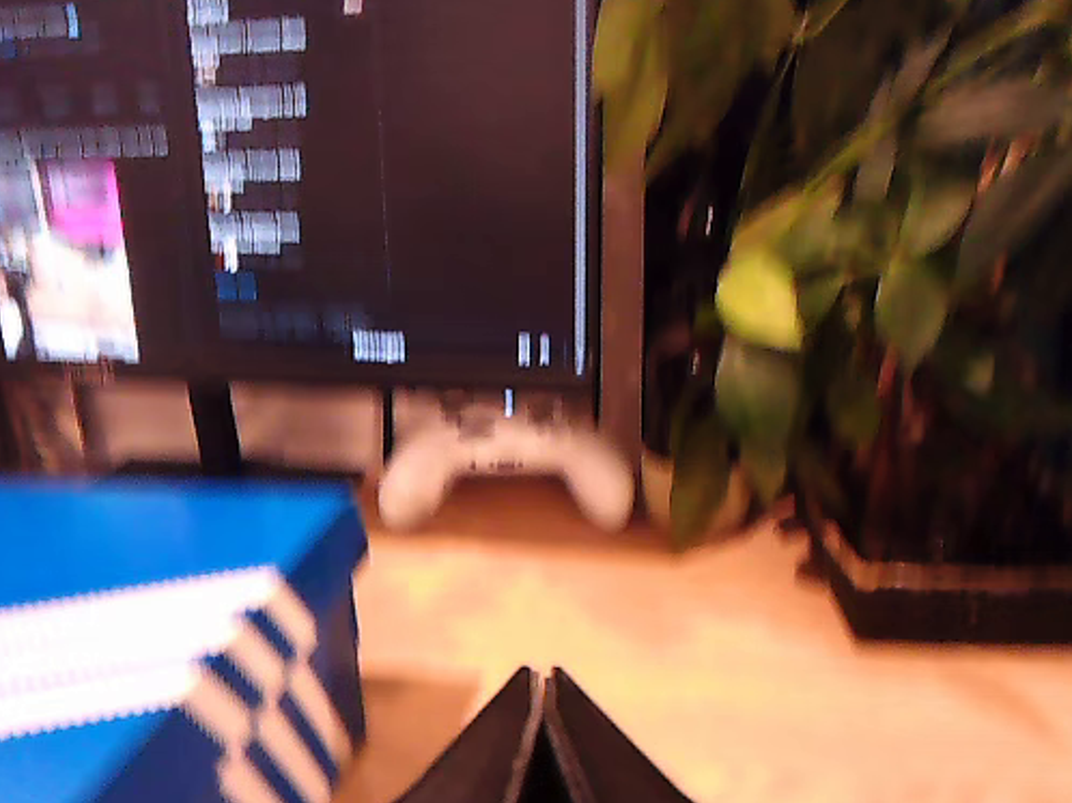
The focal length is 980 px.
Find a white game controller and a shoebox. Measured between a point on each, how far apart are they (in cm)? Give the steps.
White game controller: pixel (504, 442), depth ~ 60.5 cm
Shoebox: pixel (41, 681), depth ~ 26.4 cm
Gap across the image ~ 14.1 cm
Depth gap = 60.5 - 26.4 = 34.1 cm
Straight-line distance = sqrt(gap across the image**2 + depth gap**2) = sqrt(14.1**2 + 34.1**2) = 36.9 cm
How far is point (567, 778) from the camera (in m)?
0.101
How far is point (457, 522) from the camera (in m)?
0.603
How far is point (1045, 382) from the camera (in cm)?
41.6
